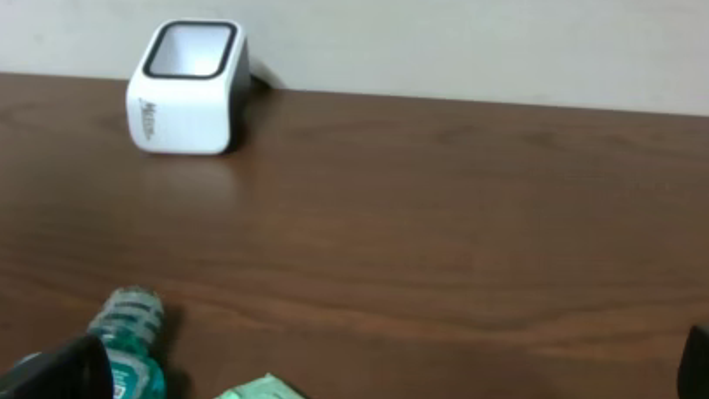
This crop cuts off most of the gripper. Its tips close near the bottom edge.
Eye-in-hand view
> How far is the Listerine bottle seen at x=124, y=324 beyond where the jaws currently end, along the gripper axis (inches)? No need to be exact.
about 6 inches
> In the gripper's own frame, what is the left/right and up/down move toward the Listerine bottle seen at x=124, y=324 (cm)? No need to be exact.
left: 13 centimeters and down: 11 centimeters
